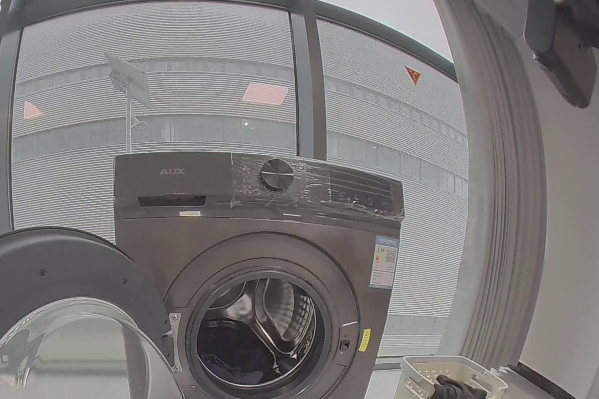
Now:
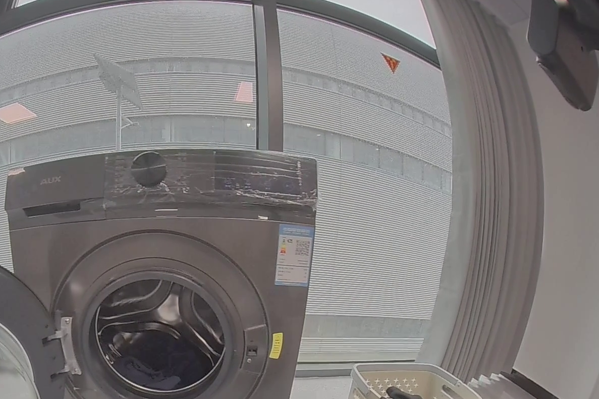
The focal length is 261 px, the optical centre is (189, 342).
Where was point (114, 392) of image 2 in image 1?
[213, 388]
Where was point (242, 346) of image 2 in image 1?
[337, 340]
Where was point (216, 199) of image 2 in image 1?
[331, 209]
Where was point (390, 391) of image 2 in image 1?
[440, 378]
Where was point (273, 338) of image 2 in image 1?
[363, 334]
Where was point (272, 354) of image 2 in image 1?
[360, 348]
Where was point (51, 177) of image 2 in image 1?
[173, 168]
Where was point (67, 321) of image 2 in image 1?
[175, 317]
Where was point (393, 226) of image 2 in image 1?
[416, 230]
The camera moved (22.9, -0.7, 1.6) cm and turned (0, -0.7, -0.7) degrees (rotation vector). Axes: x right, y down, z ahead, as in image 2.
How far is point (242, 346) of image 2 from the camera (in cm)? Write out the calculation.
Same point in image 1: (337, 340)
Lens distortion: too large to triangulate
Depth by eye ≈ 51.7 cm
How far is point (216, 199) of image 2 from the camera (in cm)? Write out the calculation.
Same point in image 1: (331, 209)
Lens distortion: too large to triangulate
Depth by eye ≈ 40.1 cm
